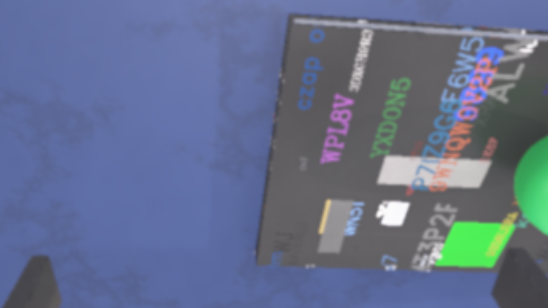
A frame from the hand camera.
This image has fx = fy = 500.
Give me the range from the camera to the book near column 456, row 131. 20.2cm
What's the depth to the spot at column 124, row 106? 19.4cm
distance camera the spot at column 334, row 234 23.1cm
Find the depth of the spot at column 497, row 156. 21.2cm
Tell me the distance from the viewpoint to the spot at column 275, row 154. 20.1cm
